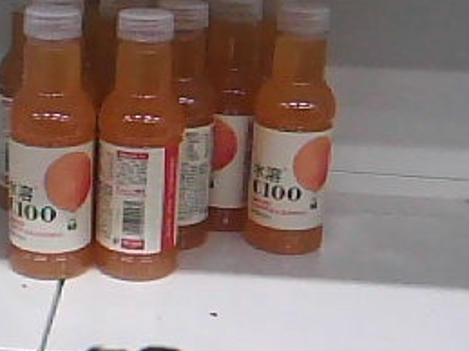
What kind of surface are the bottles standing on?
They are standing on a flat, white surface that looks like a shelf.

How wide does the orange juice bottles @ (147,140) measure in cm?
About 5.8 cm.

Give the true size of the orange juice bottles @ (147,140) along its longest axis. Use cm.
Probably 19.8 cm.

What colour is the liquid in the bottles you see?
The liquid in the bottles is orange.

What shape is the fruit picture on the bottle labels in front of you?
Roughly round.

